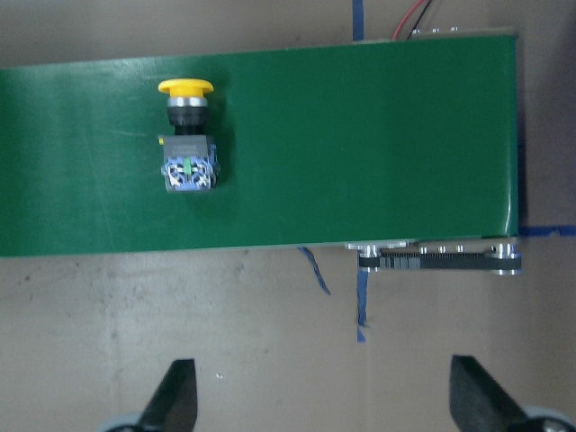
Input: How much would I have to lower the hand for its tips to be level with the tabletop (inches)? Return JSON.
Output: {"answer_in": 9.5}
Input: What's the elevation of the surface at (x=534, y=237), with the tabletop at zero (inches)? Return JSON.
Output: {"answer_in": 0.0}
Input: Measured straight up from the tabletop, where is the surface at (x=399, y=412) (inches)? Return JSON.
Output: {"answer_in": 0.0}
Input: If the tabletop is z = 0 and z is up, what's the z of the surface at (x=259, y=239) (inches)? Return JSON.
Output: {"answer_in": 2.8}
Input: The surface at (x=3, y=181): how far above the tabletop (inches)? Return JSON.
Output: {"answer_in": 2.6}
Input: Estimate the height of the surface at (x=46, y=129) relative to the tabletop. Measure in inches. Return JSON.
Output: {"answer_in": 2.6}
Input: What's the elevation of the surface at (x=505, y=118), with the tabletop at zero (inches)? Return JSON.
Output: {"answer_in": 2.7}
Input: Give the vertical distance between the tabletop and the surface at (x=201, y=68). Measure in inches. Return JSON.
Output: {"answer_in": 2.7}
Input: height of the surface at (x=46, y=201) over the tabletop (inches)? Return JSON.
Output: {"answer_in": 2.7}
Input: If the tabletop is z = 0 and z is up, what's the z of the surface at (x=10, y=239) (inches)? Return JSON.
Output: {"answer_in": 2.7}
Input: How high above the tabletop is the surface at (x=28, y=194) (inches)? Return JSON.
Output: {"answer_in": 2.6}
